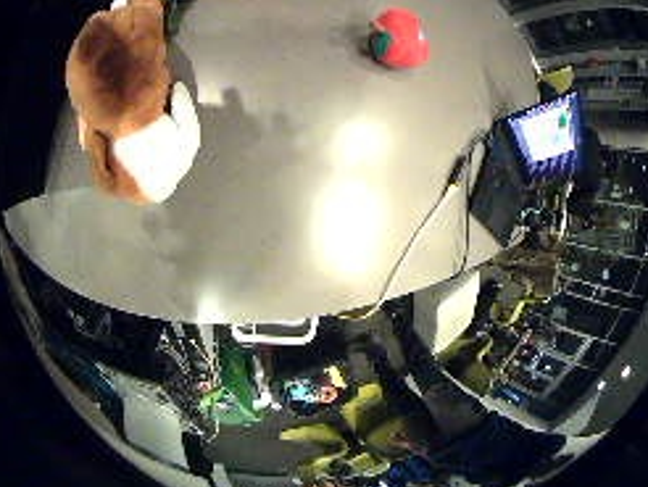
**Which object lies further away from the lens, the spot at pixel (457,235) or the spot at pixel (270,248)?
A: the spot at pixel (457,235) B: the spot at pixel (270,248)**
A

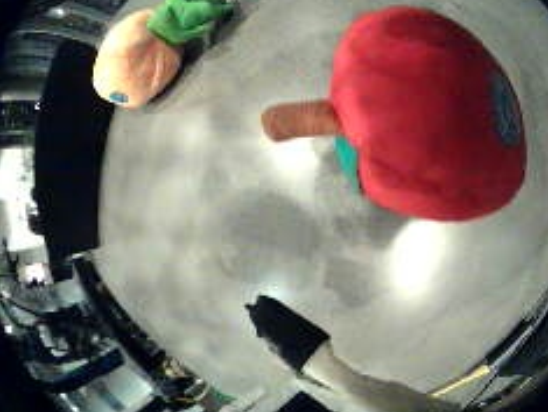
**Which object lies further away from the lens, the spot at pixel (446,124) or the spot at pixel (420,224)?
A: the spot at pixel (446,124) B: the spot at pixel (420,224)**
B

